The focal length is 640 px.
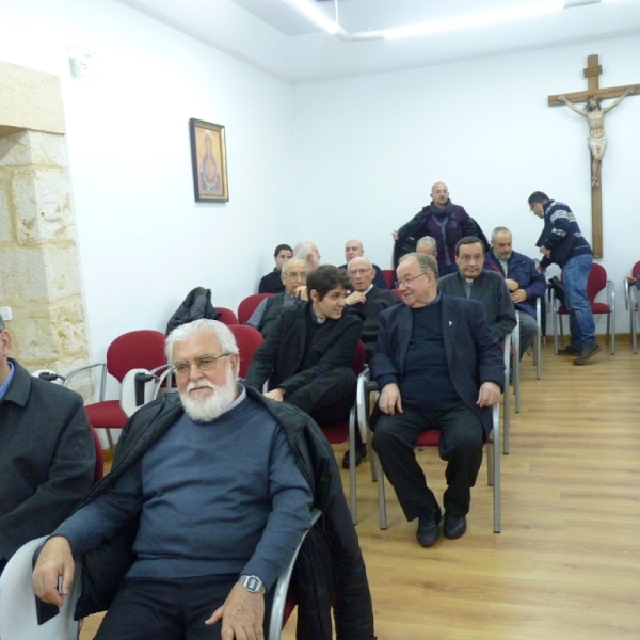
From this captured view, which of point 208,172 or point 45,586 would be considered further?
point 208,172

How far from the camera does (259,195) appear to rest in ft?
20.3

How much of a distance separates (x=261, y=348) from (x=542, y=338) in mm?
4062

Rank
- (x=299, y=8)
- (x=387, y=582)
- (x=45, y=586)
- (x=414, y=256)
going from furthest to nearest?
(x=299, y=8) > (x=414, y=256) > (x=387, y=582) > (x=45, y=586)

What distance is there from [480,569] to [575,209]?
4703mm

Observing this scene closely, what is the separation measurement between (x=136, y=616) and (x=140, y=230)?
10.8 feet

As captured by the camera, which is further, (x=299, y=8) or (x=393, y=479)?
(x=299, y=8)

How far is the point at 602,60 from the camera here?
5977 millimetres

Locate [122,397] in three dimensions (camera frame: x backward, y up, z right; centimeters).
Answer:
(-322, -39, -100)

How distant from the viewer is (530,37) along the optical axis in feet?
19.9

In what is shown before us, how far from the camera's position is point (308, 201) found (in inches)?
279

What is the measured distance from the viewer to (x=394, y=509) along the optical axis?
303cm

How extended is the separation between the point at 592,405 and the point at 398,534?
221 cm

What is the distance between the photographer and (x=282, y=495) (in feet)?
5.11

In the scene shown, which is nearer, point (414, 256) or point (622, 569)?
point (622, 569)

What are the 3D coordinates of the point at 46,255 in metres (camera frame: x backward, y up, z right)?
(-3.56, 0.36, -1.53)

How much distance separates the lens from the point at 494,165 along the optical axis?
638 cm

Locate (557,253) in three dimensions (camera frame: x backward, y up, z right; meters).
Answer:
(-5.70, 0.60, 2.12)

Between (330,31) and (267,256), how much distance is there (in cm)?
210

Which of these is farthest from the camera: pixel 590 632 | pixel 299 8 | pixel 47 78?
pixel 299 8

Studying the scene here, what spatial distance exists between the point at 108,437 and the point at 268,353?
4.85 feet

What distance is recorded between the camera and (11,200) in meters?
3.55

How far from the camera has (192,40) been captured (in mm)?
5070
